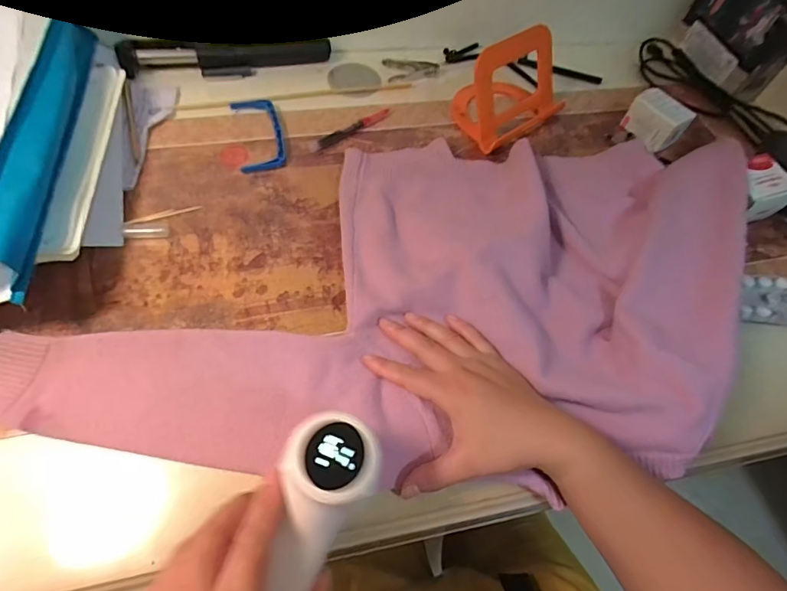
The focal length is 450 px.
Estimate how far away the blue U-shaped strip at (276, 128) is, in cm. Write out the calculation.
Edges: (253, 99), (265, 171)
Real span across the view ~ 8.2 cm
Span in the image = sqrt((265 - 253)**2 + (171 - 99)**2) = 73 px
Depth = focal length * real span / span in the image = 450 * 8.2 / 73 = 50.5 cm
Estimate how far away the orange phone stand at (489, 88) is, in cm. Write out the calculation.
Edges: (451, 116), (552, 64)
Real span across the view ~ 13.2 cm
Span in the image = sqrt((552 - 451)**2 + (116 - 64)**2) = 114 px
Depth = focal length * real span / span in the image = 450 * 13.2 / 114 = 52.1 cm
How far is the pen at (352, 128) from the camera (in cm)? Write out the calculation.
Edges: (312, 149), (390, 111)
Real span across the view ~ 9.9 cm
Span in the image = sqrt((390 - 312)**2 + (149 - 111)**2) = 87 px
Depth = focal length * real span / span in the image = 450 * 9.9 / 87 = 51.2 cm
